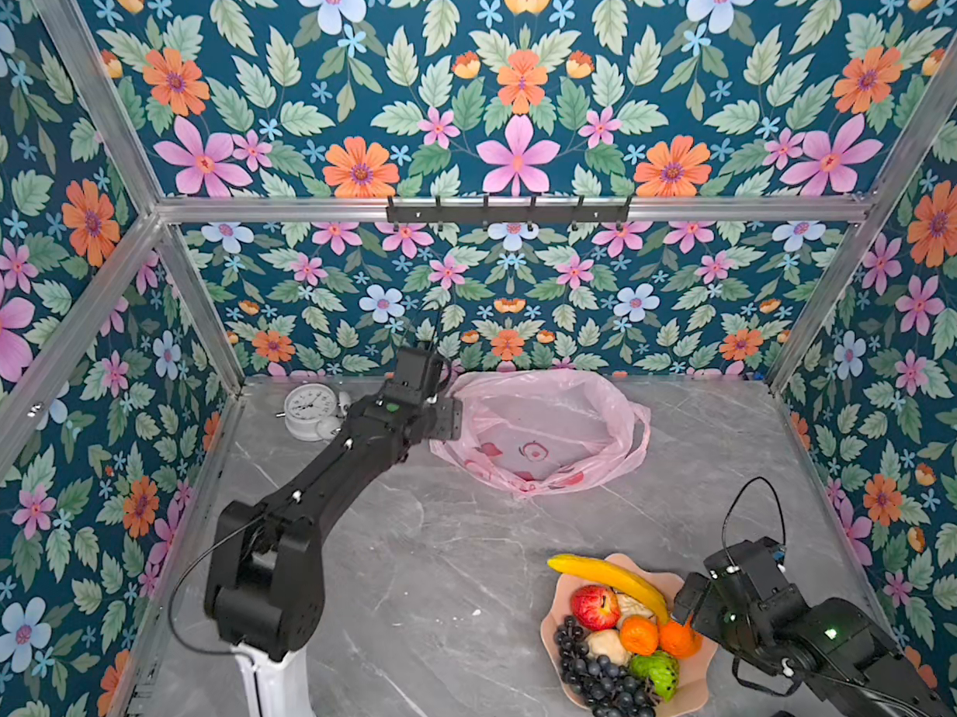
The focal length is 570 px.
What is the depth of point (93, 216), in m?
0.831
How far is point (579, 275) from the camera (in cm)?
108.0
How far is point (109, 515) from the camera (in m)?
0.881
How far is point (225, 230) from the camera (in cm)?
99.5
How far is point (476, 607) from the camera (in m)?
0.918
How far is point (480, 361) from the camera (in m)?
1.239
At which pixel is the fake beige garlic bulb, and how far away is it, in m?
(607, 641), 0.817 m
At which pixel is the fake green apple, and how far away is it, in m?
(663, 670), 0.773 m
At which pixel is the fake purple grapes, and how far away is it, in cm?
(610, 690), 74.9 cm
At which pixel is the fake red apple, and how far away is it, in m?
(598, 606), 0.841 m
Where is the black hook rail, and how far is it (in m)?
(437, 213), 0.937 m
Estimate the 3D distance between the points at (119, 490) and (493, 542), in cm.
60.9
